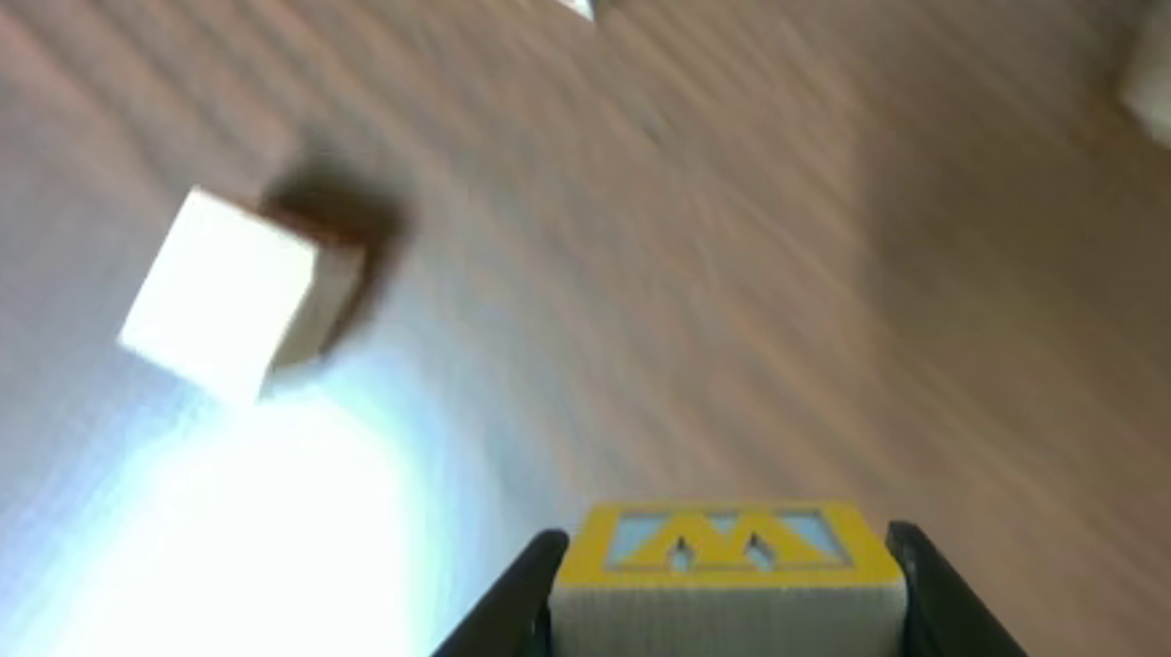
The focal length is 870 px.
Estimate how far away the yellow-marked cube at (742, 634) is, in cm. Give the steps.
Physical size ≈ 3.0 cm
Edges: (555, 637), (900, 633)
Size in the image = √((900 − 555)² + (637 − 633)²) = 345 px
Depth = focal length × physical size ÷ size in the image = 870 × 3.0 ÷ 345 = 7.6 cm
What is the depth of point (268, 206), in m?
0.202
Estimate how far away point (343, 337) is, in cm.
20.6
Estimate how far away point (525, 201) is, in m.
0.206
